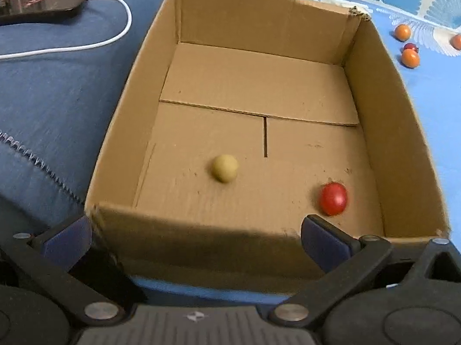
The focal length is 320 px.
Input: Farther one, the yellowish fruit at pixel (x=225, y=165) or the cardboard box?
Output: The cardboard box.
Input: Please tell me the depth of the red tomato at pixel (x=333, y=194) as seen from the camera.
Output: Approx. 29.9 cm.
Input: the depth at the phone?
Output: Approx. 29.6 cm.
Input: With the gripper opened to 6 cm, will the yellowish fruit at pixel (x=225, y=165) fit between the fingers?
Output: Yes.
